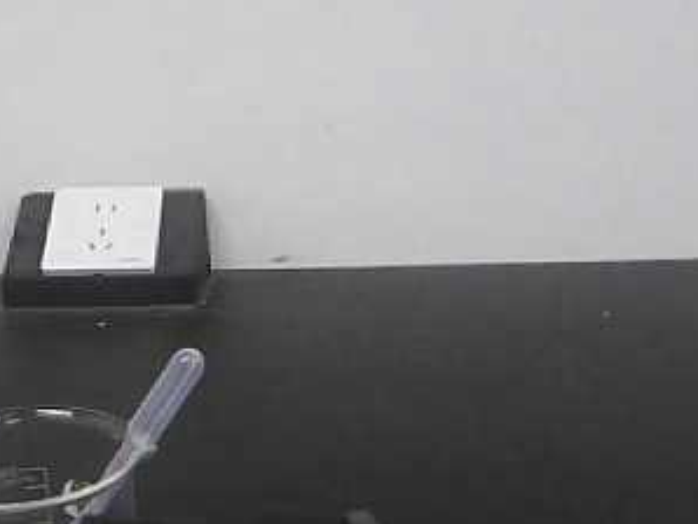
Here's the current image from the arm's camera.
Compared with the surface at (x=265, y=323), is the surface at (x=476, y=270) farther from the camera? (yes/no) Yes
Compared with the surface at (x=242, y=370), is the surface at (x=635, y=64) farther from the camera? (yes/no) Yes
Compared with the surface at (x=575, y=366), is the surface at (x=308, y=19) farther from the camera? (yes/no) Yes
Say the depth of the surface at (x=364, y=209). ~903 mm
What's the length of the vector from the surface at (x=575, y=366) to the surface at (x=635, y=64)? ~286 mm
